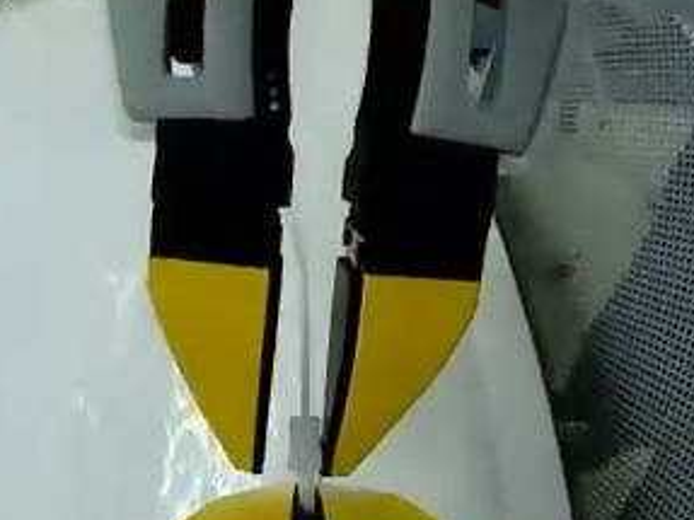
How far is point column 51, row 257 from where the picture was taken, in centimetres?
31 cm
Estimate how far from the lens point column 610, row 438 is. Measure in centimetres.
21 cm
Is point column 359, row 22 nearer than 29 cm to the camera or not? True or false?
false
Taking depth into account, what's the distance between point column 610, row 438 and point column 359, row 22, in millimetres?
378 mm
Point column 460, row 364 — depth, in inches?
9 in
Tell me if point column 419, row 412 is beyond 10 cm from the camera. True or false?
true
